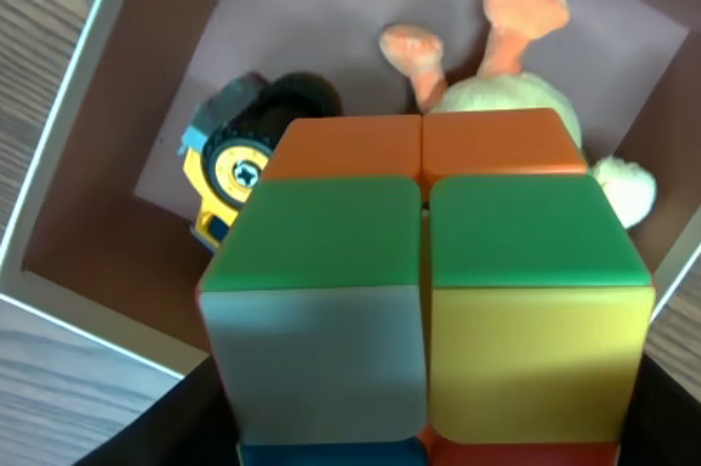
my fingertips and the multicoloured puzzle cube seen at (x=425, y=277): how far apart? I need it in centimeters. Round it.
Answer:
3 cm in a straight line.
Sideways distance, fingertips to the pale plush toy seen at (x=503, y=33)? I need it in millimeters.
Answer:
Estimate: 29 mm to the right.
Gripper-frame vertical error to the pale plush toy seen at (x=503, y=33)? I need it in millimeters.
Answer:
Move 21 mm up.
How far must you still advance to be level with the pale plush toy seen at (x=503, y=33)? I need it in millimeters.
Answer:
About 150 mm.
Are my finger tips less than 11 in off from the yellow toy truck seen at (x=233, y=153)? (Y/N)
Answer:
Y
